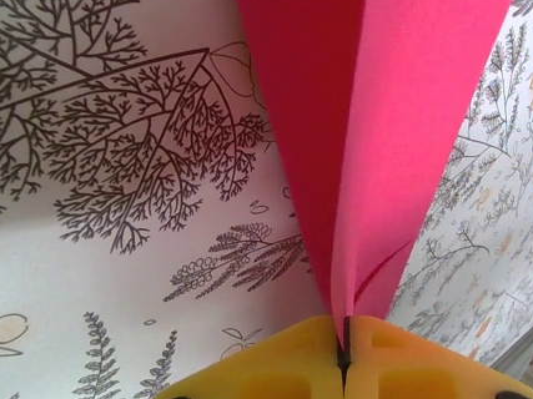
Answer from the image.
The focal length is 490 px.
How far away is the paper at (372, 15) from the hand's fingertips? (Unit: centimeters) 6.1 cm
